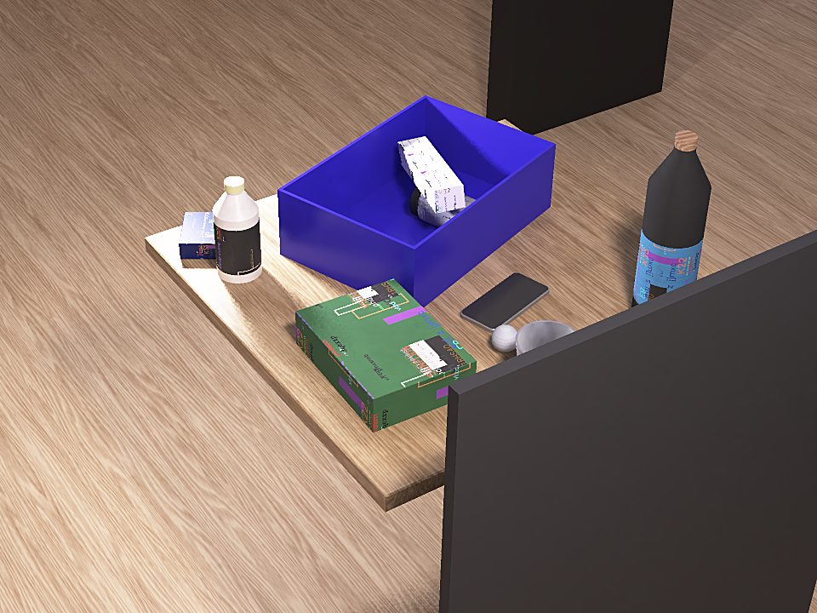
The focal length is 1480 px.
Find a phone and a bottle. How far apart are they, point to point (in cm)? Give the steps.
Phone: pixel (505, 302), depth ≈ 221.6 cm
Bottle: pixel (237, 234), depth ≈ 220.5 cm
Offset across the image ≈ 41.2 cm
Depth offset = 221.6 − 220.5 = 1.1 cm
Distance = √(offset across the image² + depth offset²) = √(41.2² + 1.1²) = 41.2 cm
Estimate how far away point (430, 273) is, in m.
2.19
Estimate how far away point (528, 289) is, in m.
2.25
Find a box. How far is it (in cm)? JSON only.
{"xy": [382, 353], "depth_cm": 203.0}
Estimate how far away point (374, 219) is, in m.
2.40
